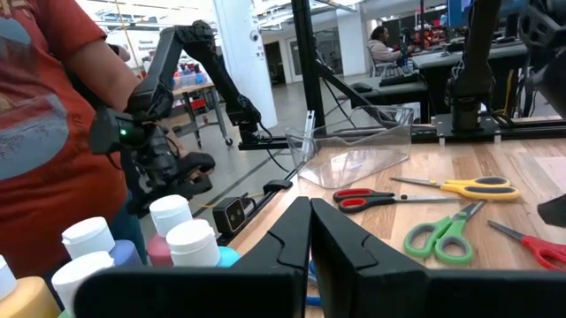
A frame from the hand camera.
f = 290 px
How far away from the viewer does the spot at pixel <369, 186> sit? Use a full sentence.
The image puts the spot at pixel <369, 186> at a depth of 55.2 centimetres.
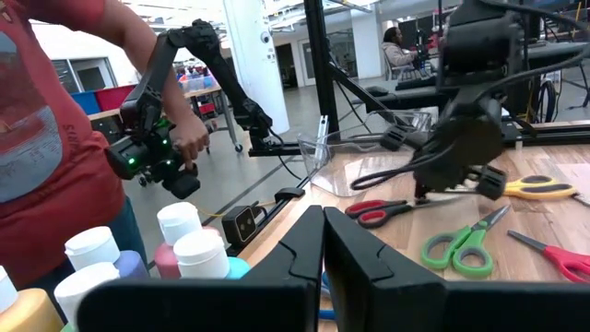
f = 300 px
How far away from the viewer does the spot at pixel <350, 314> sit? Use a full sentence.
The image puts the spot at pixel <350, 314> at a depth of 7.2 centimetres.
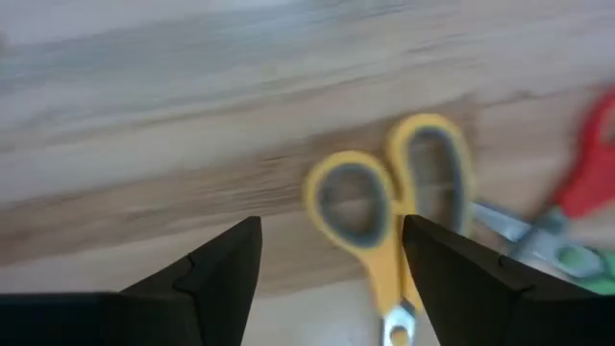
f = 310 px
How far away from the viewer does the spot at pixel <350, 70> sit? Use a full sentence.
The image puts the spot at pixel <350, 70> at a depth of 13.1 centimetres.
